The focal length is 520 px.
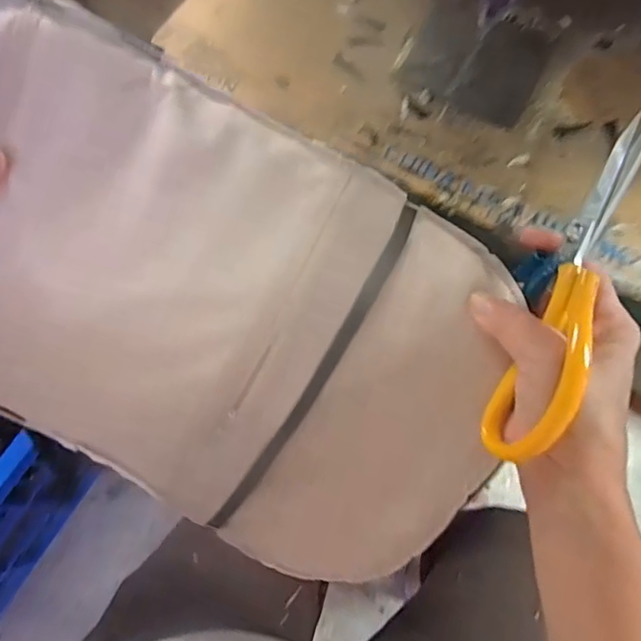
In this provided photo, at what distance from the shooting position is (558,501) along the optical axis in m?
0.274

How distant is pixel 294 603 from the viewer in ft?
1.674

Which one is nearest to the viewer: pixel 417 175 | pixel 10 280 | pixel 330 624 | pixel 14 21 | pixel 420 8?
pixel 14 21

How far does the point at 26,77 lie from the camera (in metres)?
0.257

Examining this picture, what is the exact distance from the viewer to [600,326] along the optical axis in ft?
0.894

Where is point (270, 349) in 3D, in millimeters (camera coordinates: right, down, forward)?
(-29, 15, 297)

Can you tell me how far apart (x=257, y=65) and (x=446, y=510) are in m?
0.348

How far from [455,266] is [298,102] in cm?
19.1

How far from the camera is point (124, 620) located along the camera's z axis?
49.0 centimetres

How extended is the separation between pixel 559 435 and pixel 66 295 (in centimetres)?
27.9

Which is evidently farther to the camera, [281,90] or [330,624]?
[330,624]

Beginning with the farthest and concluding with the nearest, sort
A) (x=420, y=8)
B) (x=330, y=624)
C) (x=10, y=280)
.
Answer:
1. (x=330, y=624)
2. (x=420, y=8)
3. (x=10, y=280)

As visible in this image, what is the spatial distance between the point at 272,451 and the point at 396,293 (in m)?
0.129

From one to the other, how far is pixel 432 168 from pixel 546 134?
0.324ft

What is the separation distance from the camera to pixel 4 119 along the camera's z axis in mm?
268

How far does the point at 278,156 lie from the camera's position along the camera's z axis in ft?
0.926

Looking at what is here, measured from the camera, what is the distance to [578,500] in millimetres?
268

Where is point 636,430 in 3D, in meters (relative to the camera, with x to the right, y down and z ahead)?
(0.653, 0.218, 1.185)

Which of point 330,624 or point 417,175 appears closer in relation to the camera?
point 417,175

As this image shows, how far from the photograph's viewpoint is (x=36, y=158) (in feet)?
0.911

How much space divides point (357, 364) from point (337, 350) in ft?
0.044

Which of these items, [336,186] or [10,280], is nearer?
[336,186]

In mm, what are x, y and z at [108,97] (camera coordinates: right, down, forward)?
(-117, -123, 266)
